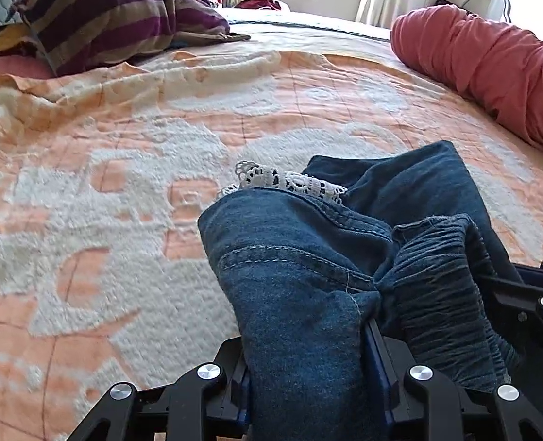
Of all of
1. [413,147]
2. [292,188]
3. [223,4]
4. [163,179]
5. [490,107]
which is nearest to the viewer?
[292,188]

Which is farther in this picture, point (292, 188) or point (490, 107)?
point (490, 107)

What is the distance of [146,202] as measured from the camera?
0.853 ft

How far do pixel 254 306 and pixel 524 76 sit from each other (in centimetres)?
76.8

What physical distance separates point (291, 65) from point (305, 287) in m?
0.558

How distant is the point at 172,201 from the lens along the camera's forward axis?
0.862 feet

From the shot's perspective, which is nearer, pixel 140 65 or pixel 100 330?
pixel 100 330

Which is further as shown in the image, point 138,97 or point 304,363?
point 138,97

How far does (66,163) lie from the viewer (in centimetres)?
29.6

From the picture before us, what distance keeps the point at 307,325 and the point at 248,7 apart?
2.577 metres

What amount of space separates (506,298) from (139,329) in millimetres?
210

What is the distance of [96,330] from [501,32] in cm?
91.5

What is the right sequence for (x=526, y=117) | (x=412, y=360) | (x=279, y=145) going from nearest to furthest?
(x=412, y=360), (x=279, y=145), (x=526, y=117)

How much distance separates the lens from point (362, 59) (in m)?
0.641

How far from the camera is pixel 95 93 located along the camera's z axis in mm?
380

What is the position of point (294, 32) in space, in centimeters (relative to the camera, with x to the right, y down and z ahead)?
(5.8, -67.9, 92.1)

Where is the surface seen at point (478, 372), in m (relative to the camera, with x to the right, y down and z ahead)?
(0.078, 0.058, 0.083)

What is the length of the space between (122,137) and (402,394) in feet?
1.271

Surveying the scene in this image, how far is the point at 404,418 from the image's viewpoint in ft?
0.190

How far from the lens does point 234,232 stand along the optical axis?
11.8cm

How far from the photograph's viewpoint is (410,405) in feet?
0.203

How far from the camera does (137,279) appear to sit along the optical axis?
0.200 meters

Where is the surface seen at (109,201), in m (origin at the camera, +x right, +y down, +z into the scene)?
(-0.156, -0.020, 0.257)
